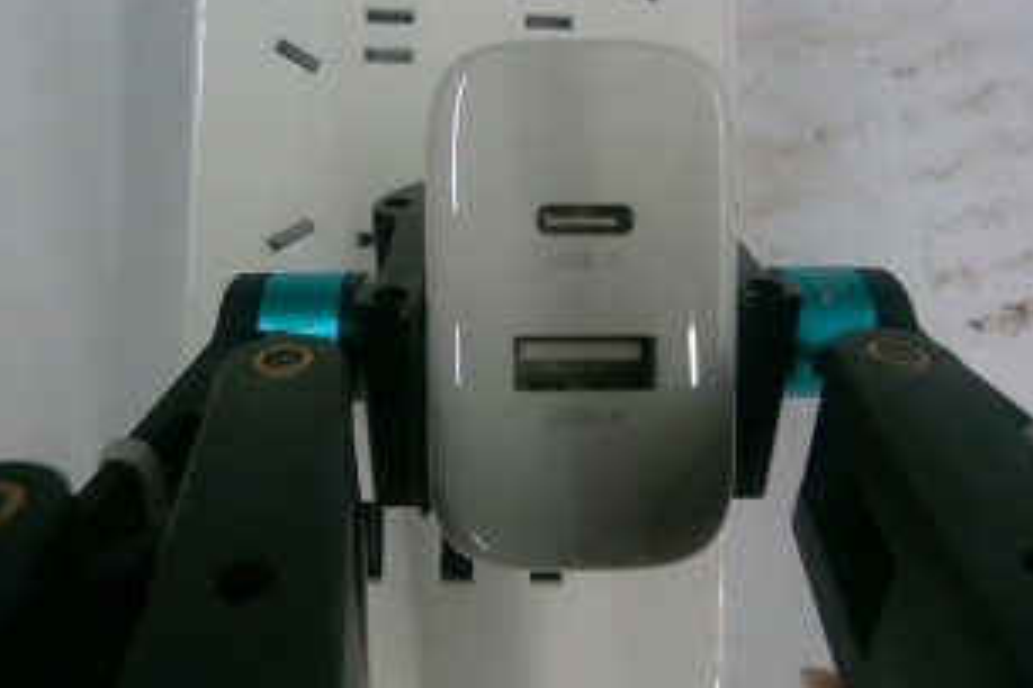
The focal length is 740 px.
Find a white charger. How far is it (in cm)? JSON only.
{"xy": [582, 258], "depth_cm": 8.3}
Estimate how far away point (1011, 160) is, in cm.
14.9
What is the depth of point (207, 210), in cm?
11.4
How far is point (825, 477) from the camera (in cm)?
8.0
